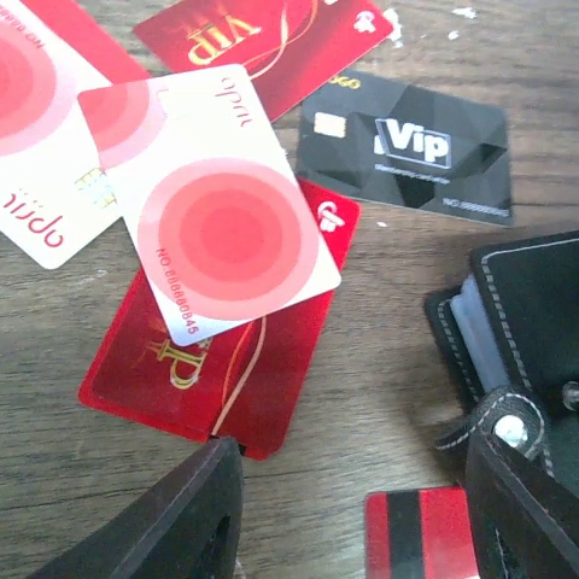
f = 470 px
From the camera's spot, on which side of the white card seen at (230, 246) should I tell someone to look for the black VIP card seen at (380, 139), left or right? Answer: Right.
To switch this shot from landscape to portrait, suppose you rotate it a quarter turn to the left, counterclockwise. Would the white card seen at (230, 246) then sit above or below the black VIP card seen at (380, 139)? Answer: Below.
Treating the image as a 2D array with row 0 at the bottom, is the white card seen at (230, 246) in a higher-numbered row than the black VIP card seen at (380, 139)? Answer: No.
